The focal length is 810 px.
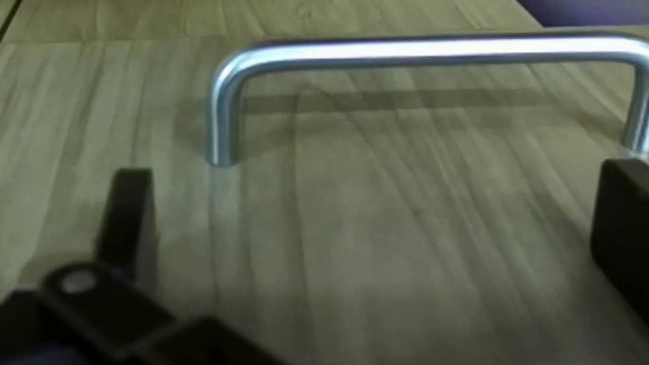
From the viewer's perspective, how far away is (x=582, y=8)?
775mm

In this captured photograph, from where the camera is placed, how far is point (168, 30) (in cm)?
63.9

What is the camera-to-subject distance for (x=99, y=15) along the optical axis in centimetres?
66.5

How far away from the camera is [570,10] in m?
0.778

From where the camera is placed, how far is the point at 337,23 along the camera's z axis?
0.661 meters

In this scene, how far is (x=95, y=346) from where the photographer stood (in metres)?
0.099
